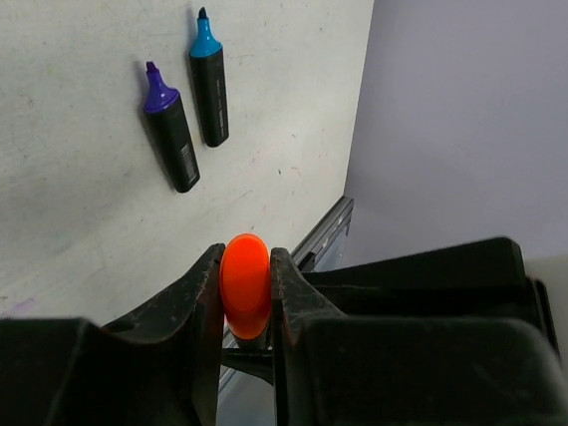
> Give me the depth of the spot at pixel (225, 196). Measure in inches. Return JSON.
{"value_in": 14.2}
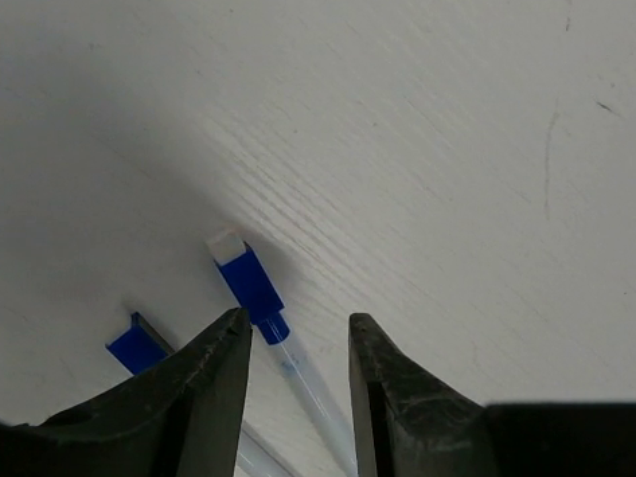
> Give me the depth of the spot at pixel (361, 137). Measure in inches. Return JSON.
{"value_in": 6.9}
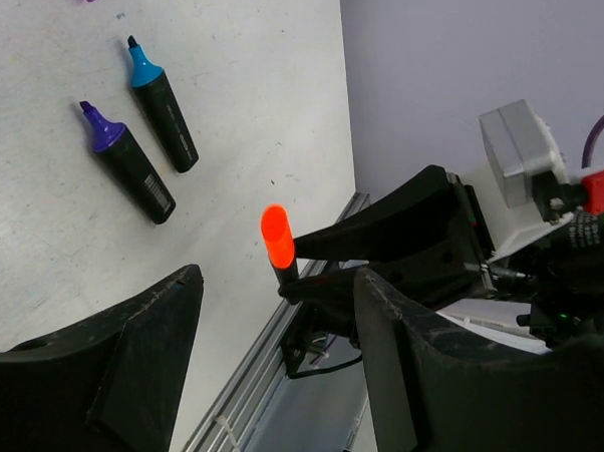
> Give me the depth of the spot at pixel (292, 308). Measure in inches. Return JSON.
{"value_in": 21.0}
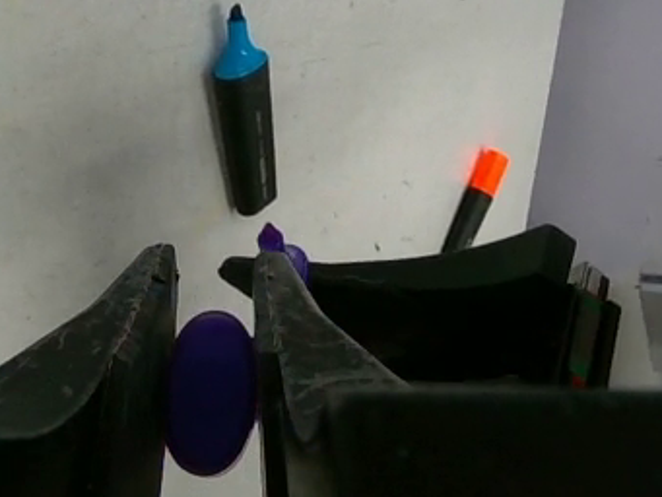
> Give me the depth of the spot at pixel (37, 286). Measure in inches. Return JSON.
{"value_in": 10.7}
